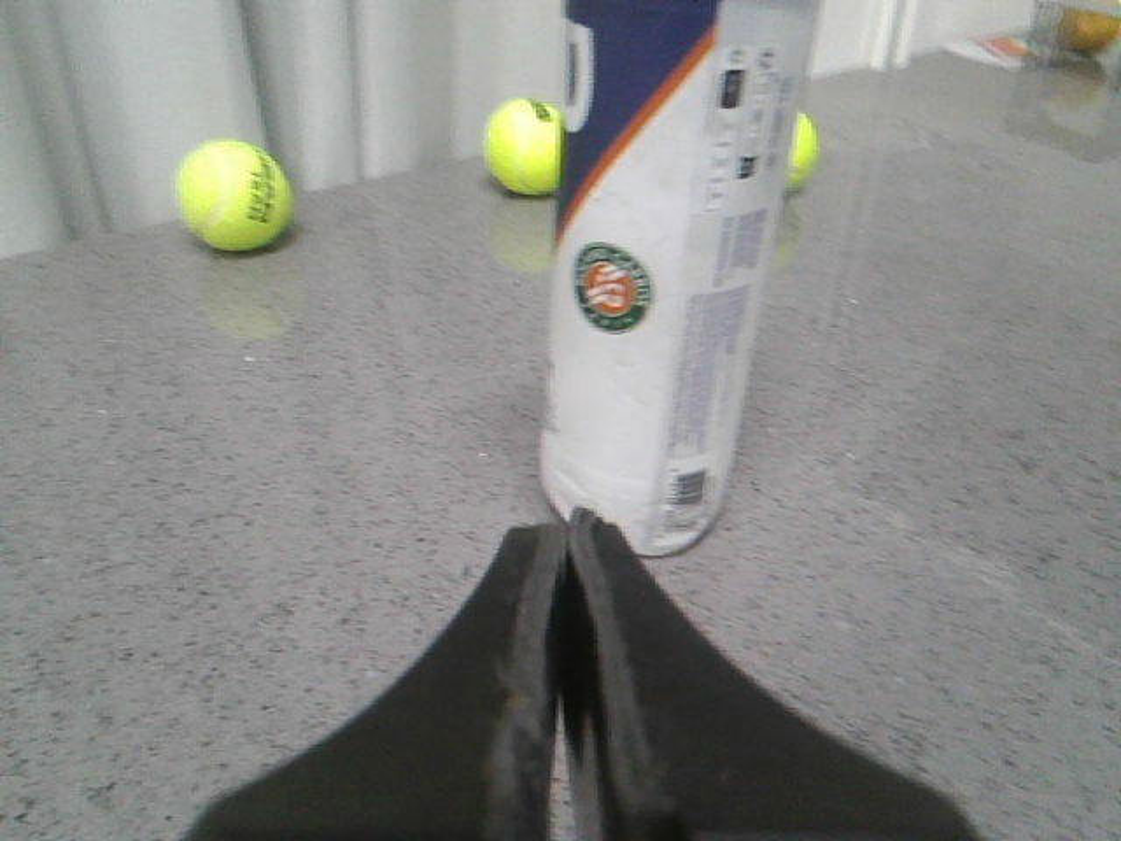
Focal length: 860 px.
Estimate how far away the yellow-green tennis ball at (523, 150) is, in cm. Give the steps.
Real span ≈ 6.5 cm
Edge pixels: (523, 98), (523, 193)
Span in pixels = 193 − 98 = 95 px
Distance from the camera = focal length × real span ÷ span in pixels = 860 × 6.5 ÷ 95 = 58.8 cm
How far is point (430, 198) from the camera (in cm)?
62.8
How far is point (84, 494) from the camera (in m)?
0.351
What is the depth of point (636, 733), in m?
0.069
